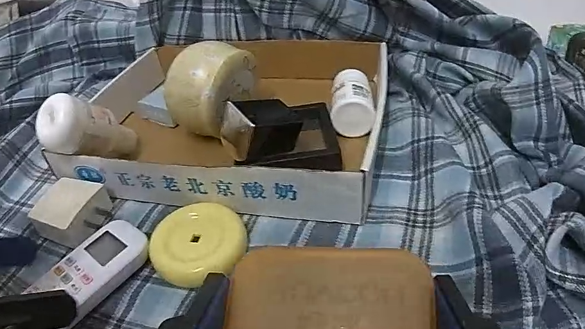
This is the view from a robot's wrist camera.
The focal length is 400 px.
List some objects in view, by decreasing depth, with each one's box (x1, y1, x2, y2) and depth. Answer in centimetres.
1. small white box: [137, 84, 177, 127], 32.3 cm
2. white plastic bottle: [330, 69, 375, 138], 27.9 cm
3. tape roll: [164, 41, 257, 137], 26.1 cm
4. black small box: [232, 98, 303, 164], 24.2 cm
5. small white box: [28, 177, 112, 248], 22.1 cm
6. yellow round container: [149, 202, 248, 288], 21.8 cm
7. white plastic bottle: [35, 93, 137, 157], 21.4 cm

